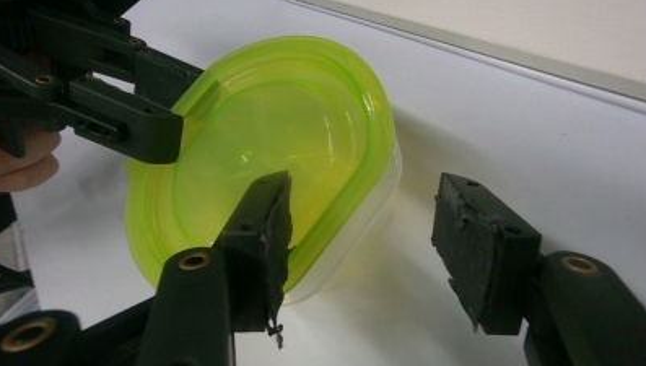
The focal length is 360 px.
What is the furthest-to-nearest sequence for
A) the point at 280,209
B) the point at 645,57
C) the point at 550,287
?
the point at 645,57, the point at 280,209, the point at 550,287

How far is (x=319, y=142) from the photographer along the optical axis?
0.368 ft

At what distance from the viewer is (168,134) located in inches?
4.60

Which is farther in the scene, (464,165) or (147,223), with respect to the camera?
(464,165)

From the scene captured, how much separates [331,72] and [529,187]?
93 mm

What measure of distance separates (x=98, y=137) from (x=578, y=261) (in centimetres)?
15.4

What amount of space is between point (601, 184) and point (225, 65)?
0.512 feet

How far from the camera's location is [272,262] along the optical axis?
0.253 feet

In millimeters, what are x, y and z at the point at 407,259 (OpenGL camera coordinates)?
(35, -32, -147)

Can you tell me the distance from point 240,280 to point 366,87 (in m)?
0.063

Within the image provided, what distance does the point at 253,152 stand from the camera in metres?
0.128

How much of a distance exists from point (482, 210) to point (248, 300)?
5.6 cm

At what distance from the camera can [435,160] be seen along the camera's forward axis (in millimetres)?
165

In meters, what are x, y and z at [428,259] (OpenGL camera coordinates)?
(0.043, -0.031, -0.143)

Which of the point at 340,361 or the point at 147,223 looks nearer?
the point at 147,223

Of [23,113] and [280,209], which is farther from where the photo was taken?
[23,113]

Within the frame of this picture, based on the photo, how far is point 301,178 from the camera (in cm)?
11.0

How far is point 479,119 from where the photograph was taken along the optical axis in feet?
0.547

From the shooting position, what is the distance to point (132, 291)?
0.643 ft

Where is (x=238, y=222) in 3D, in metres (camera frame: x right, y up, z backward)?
(-0.018, -0.008, -0.074)

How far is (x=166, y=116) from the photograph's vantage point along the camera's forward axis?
11.3 centimetres

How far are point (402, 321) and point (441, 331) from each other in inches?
0.58

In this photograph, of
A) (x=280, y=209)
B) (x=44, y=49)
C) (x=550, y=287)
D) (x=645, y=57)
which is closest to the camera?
(x=550, y=287)
